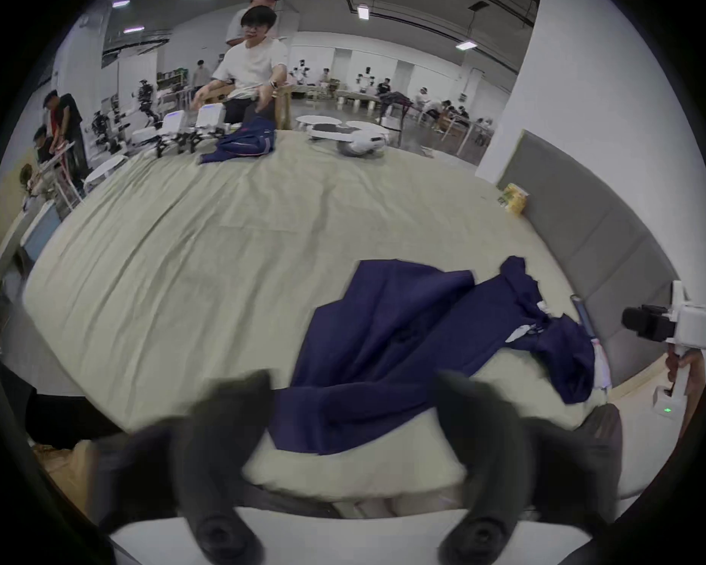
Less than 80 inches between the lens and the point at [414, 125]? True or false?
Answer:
False
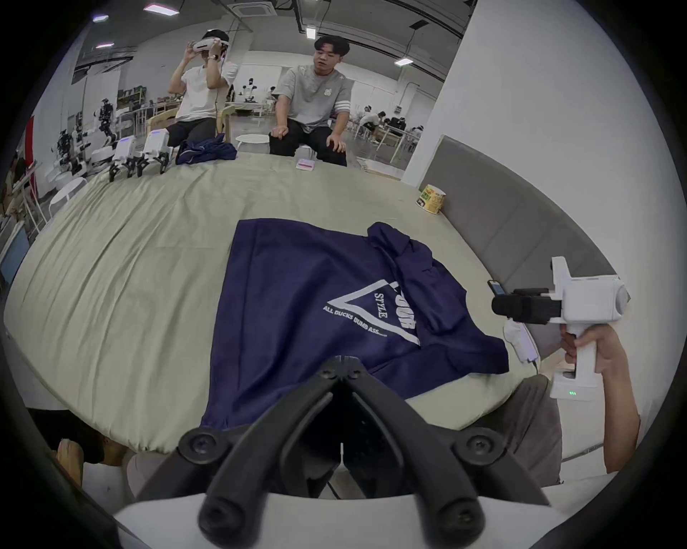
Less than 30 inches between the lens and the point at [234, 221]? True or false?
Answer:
True
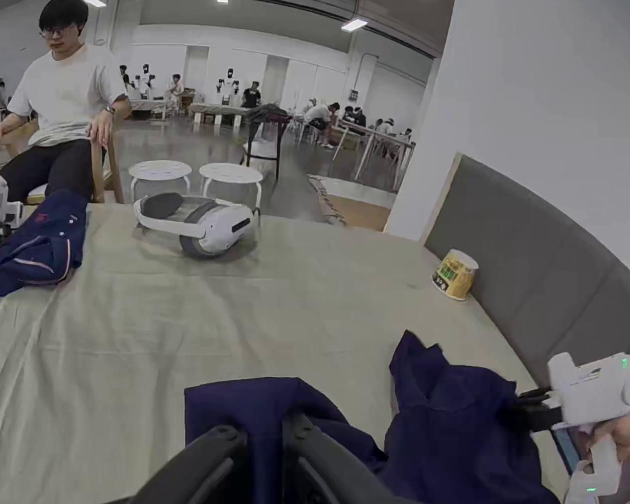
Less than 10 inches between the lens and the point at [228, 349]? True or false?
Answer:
False
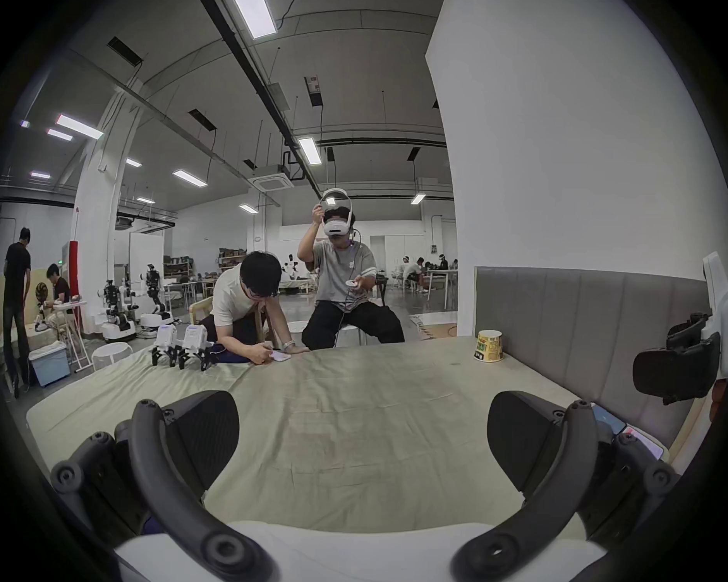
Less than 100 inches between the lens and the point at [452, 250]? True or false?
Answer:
False
